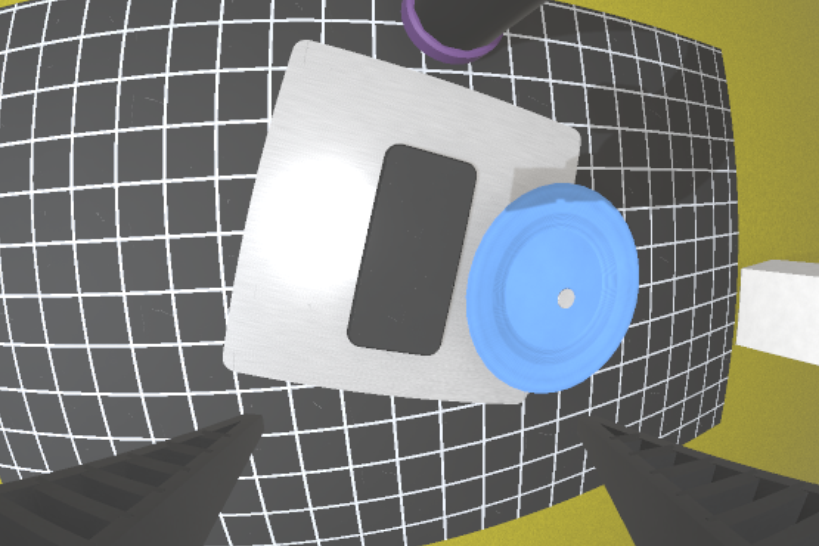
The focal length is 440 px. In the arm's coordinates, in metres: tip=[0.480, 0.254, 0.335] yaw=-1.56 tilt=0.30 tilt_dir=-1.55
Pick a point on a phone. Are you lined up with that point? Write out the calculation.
Phone: pixel (412, 251)
Going straight down, the gripper lands at: (323, 275)
Error right in the image: about 0.068 m
Error up in the image: about 0.018 m
Image right, in the arm's axes = (cos(yaw), sin(yaw)) = (cos(-1.56), sin(-1.56)) = (0.011, -1.000)
Image up, in the arm's axes = (-sin(yaw), cos(yaw)) = (1.000, 0.011)
Move = error right * image right + error up * image up = 0.068 * (0.011, -1.000) + 0.018 * (1.000, 0.011) = (0.019, -0.068) m
New position = tip + move = (0.480, 0.254) + (0.019, -0.068) = (0.499, 0.186) m
Distance to move = sqrt(0.019^2 + (-0.068)^2) = 0.071 m
Lined up (within 0.02 m)? 0.071 >= 0.02, so no
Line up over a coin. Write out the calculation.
Coin: pixel (565, 298)
Going straight down, the gripper lands at: (323, 275)
Error right in the image: about 0.217 m
Error up in the image: about -0.030 m
Image right, in the arm's axes = (cos(yaw), sin(yaw)) = (cos(-1.56), sin(-1.56)) = (0.011, -1.000)
Image up, in the arm's axes = (-sin(yaw), cos(yaw)) = (1.000, 0.011)
Move = error right * image right + error up * image up = 0.217 * (0.011, -1.000) + (-0.030) * (1.000, 0.011) = (-0.028, -0.217) m
New position = tip + move = (0.480, 0.254) + (-0.028, -0.217) = (0.452, 0.037) m
Distance to move = sqrt((-0.028)^2 + (-0.217)^2) = 0.219 m
Already lined up (within 0.02 m)? 0.219 >= 0.02, so no
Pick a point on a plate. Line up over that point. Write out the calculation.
Plate: pixel (533, 278)
Going straight down, the gripper lands at: (323, 275)
Error right in the image: about 0.181 m
Error up in the image: about -0.009 m
Image right, in the arm's axes = (cos(yaw), sin(yaw)) = (cos(-1.56), sin(-1.56)) = (0.011, -1.000)
Image up, in the arm's axes = (-sin(yaw), cos(yaw)) = (1.000, 0.011)
Move = error right * image right + error up * image up = 0.181 * (0.011, -1.000) + (-0.009) * (1.000, 0.011) = (-0.007, -0.181) m
New position = tip + move = (0.480, 0.254) + (-0.007, -0.181) = (0.473, 0.073) m
Distance to move = sqrt((-0.007)^2 + (-0.181)^2) = 0.181 m
Already lined up (within 0.02 m)? 0.181 >= 0.02, so no
